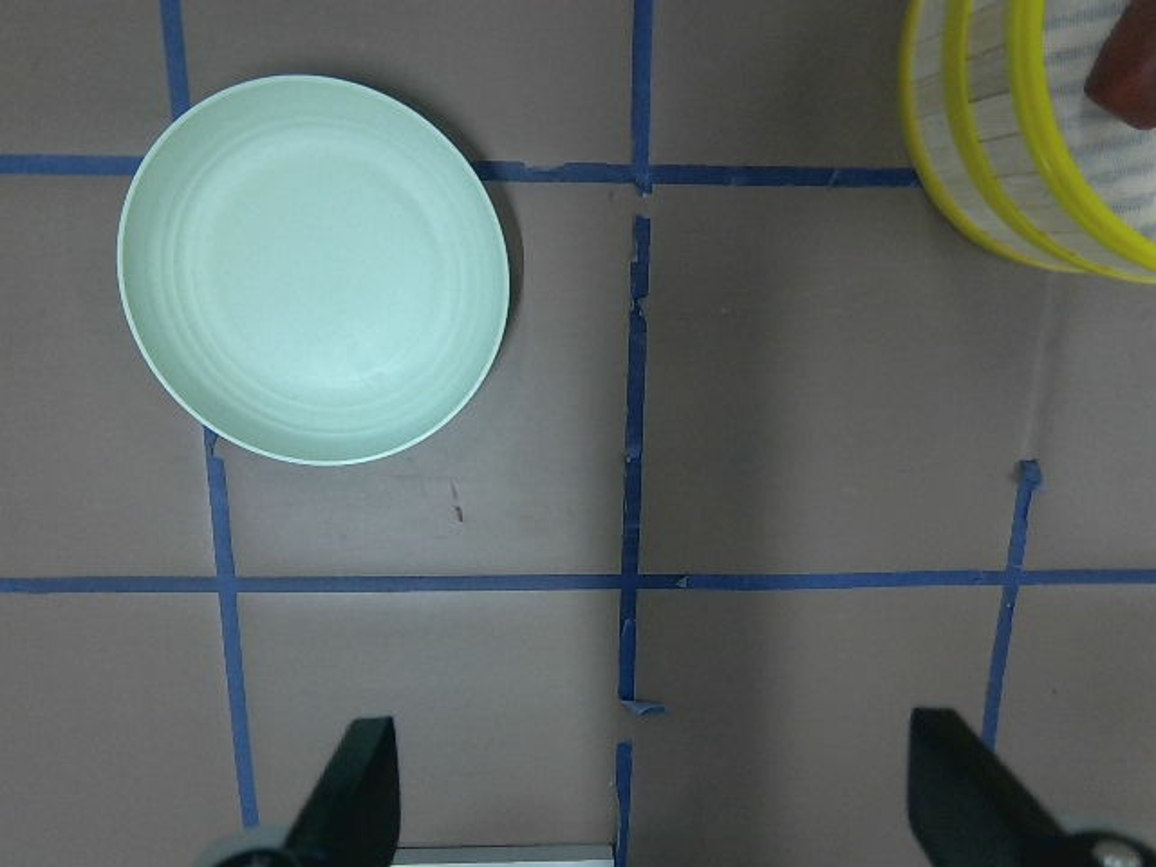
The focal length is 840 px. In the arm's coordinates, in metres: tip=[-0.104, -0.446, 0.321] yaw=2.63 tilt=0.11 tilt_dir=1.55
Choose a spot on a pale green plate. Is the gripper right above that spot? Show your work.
Pale green plate: at (311, 251)
Where the gripper would land: (577, 416)
Offset right in the picture ≈ -0.140 m
Offset up in the picture ≈ 0.097 m
Picture right, in the arm's axes = (cos(yaw), sin(yaw)) = (cos(2.63), sin(2.63)) = (-0.872, 0.490)
Picture up, in the arm's axes = (-sin(yaw), cos(yaw)) = (-0.490, -0.872)
Move = offset right × picture right + offset up × picture up = -0.140 × (-0.872, 0.490) + 0.097 × (-0.490, -0.872) = (0.075, -0.153) m
Goal = tip + move = (-0.104, -0.446) + (0.075, -0.153) = (-0.029, -0.599) m
Length of the move = √(0.075² + (-0.153)²) = 0.170 m
Lined up (within 0.02 m)? 0.170 ≥ 0.02, so no
